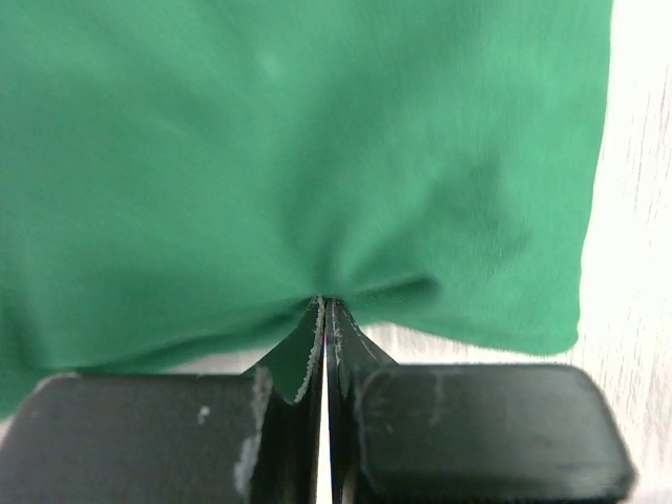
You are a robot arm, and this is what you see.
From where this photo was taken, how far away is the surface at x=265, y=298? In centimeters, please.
Looks like 14 cm.
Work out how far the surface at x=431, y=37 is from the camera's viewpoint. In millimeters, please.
Roughly 115 mm from the viewpoint.
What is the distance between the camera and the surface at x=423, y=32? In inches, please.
I'd estimate 5 in.
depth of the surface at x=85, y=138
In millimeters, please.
Depth: 113 mm.
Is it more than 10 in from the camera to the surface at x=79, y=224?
No
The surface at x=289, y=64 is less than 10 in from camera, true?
Yes
